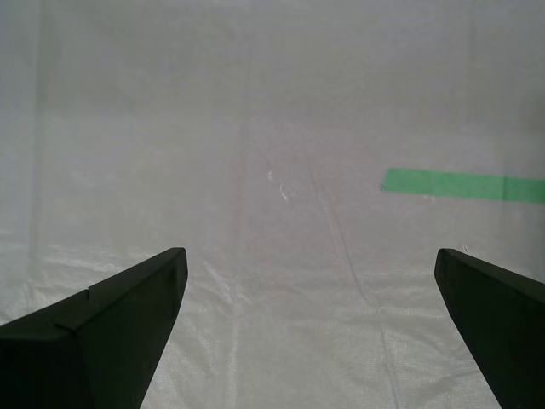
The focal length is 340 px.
Depth reading at the spot at (x=227, y=118)? In cm, please.
27.2cm

Depth reading at the spot at (x=277, y=123)? In cm, please.
26.9cm

Depth reading at the spot at (x=414, y=384)? In cm, please.
26.5cm

Depth reading at the spot at (x=53, y=285)? In cm, please.
27.7cm

Depth reading at the spot at (x=465, y=65)? In cm, please.
26.1cm

Depth reading at the spot at (x=176, y=194)? In cm, please.
27.4cm

How far is the spot at (x=346, y=152) from where the picture was taken? In cm, please.
26.6cm

distance from the spot at (x=176, y=194) to the spot at (x=227, y=118)? In cm, please.
7.5cm

